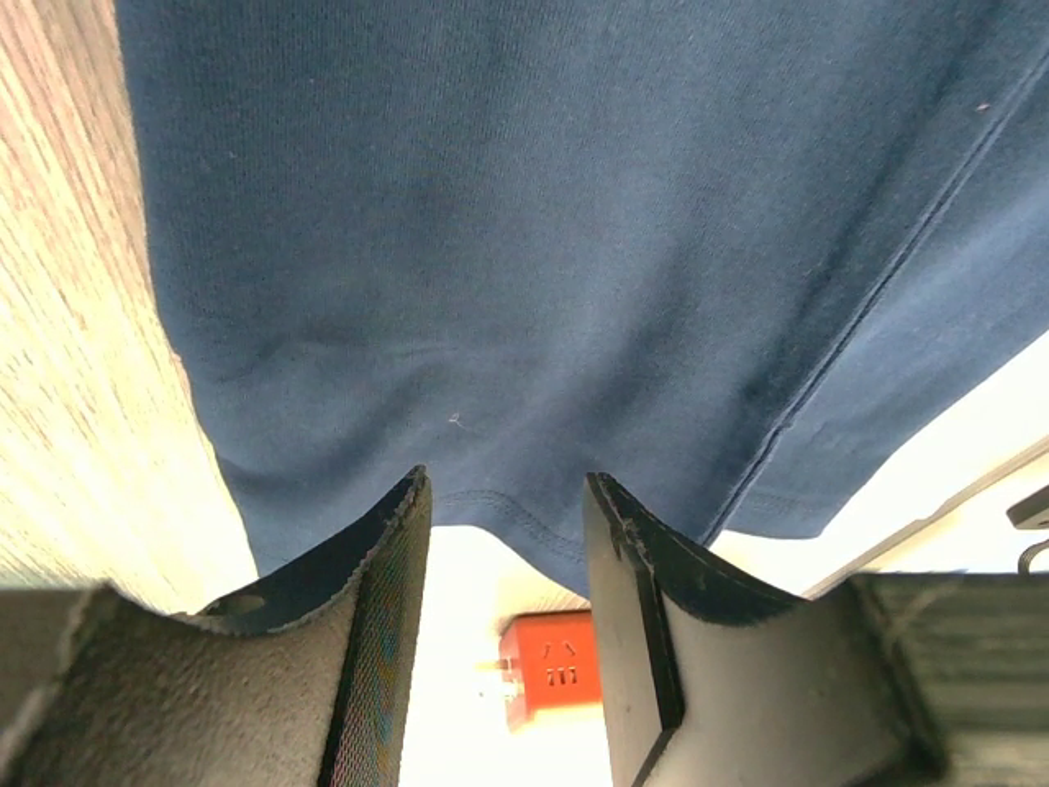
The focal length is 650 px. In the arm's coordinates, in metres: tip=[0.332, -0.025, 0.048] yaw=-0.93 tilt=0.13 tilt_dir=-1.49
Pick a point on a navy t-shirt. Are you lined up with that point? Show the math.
Navy t-shirt: at (556, 246)
Going straight down, the gripper lands at: (501, 388)
Gap right in the image ≈ 0.012 m
Gap up in the image ≈ 0.042 m
Image right, in the arm's axes = (cos(yaw), sin(yaw)) = (cos(-0.93), sin(-0.93)) = (0.598, -0.802)
Image up, in the arm's axes = (-sin(yaw), cos(yaw)) = (0.802, 0.598)
Move = gap right * image right + gap up * image up = 0.012 * (0.598, -0.802) + 0.042 * (0.802, 0.598) = (0.041, 0.015) m
Target = tip + move = (0.332, -0.025) + (0.041, 0.015) = (0.373, -0.010) m
Distance to move = sqrt(0.041^2 + 0.015^2) = 0.044 m
Lined up (within 0.02 m)? 0.044 >= 0.02, so no
